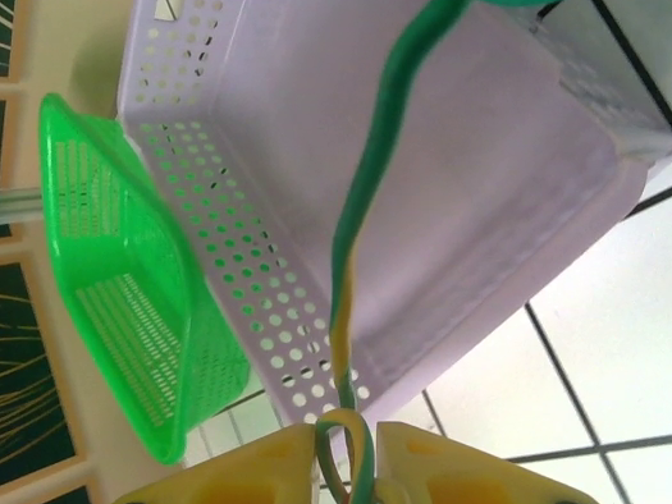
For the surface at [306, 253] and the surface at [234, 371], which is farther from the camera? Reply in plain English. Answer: Of the surface at [306, 253] and the surface at [234, 371], the more distant from the viewpoint is the surface at [234, 371].
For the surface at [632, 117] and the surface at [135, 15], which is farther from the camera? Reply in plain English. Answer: Of the surface at [632, 117] and the surface at [135, 15], the more distant from the viewpoint is the surface at [135, 15].
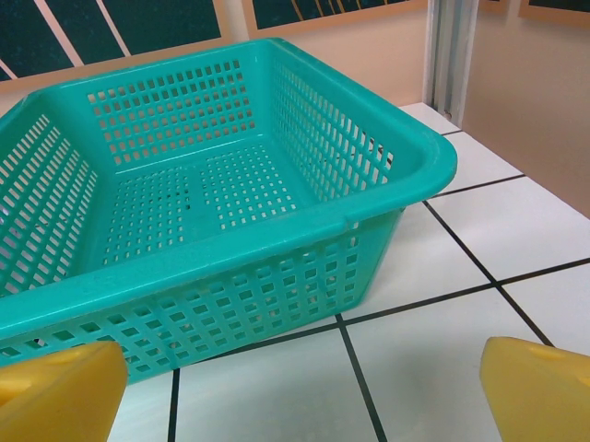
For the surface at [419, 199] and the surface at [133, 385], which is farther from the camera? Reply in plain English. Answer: Of the surface at [419, 199] and the surface at [133, 385], the more distant from the viewpoint is the surface at [133, 385].
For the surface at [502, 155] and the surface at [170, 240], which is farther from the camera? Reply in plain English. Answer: Of the surface at [502, 155] and the surface at [170, 240], the more distant from the viewpoint is the surface at [502, 155].
